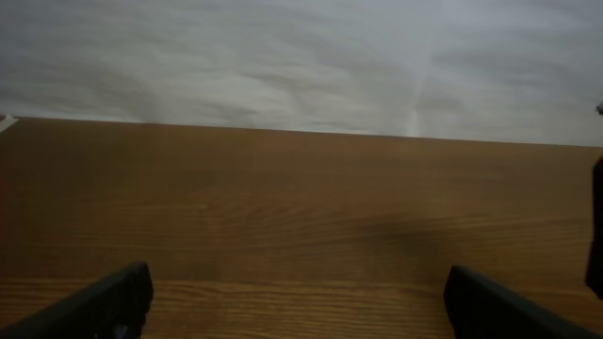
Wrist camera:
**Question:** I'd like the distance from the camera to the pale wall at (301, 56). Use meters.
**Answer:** 0.542 meters.

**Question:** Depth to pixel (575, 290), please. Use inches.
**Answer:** 12.5 inches.

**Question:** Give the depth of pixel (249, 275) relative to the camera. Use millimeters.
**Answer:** 308 millimeters.

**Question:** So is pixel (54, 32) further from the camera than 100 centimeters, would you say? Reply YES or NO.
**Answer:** NO.

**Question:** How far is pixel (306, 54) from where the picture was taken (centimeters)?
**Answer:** 53.8 centimeters.

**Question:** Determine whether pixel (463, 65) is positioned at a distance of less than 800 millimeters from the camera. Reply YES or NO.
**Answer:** YES.

